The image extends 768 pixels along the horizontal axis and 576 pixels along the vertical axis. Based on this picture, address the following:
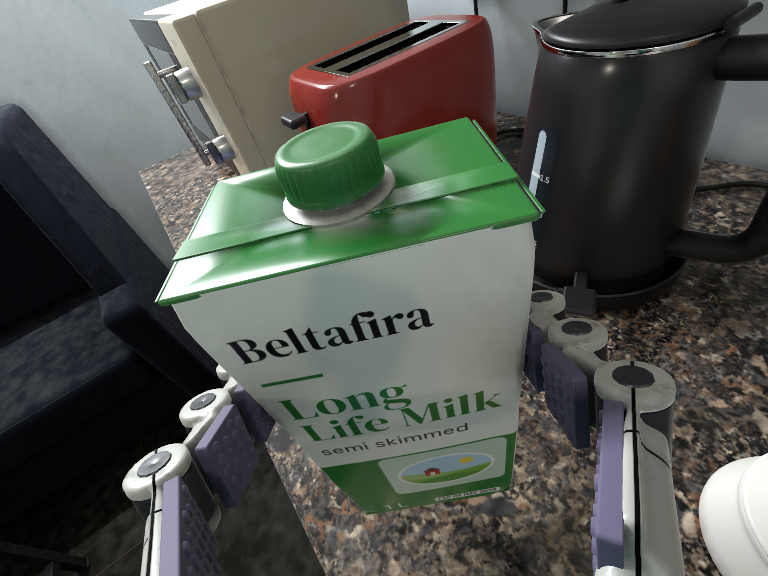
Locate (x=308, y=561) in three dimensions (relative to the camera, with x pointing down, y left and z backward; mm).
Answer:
(783, 216, -1030)

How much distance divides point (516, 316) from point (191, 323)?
0.270 feet

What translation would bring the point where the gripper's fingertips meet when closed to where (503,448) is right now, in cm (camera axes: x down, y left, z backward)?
(5.0, -5.0, -1.1)

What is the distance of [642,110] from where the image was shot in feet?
0.77

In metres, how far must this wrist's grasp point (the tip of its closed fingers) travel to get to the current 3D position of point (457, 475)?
0.08

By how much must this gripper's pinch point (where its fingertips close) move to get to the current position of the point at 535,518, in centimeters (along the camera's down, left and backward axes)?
(13.5, -10.0, -9.6)

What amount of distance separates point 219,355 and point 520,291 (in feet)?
0.26

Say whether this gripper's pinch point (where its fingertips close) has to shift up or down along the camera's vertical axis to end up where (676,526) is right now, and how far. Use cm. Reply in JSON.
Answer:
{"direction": "down", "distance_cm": 1.8}

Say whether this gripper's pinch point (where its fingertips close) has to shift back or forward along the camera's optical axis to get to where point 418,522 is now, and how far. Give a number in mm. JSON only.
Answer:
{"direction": "forward", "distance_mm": 108}

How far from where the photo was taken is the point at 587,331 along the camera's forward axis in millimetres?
99

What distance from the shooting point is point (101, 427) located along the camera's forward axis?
1.26 metres

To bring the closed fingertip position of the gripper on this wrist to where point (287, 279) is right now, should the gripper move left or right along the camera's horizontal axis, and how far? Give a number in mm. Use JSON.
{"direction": "left", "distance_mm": 24}

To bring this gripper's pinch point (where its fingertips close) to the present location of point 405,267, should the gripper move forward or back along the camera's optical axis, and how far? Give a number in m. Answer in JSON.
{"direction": "back", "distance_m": 0.068}

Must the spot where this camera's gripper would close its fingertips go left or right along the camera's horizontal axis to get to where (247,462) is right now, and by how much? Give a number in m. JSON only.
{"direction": "left", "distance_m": 0.043}

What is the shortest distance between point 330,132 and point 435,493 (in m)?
0.19

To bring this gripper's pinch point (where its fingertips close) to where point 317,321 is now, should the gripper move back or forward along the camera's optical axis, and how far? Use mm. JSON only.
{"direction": "back", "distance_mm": 59}

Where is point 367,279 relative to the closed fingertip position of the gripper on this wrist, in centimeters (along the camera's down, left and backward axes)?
(-2.3, 0.6, 6.6)

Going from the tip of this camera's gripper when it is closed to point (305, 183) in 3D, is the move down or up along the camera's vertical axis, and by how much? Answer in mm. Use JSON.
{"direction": "up", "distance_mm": 45}

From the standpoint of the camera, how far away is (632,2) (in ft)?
0.80

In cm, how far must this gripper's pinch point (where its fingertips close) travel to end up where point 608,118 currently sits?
22.5
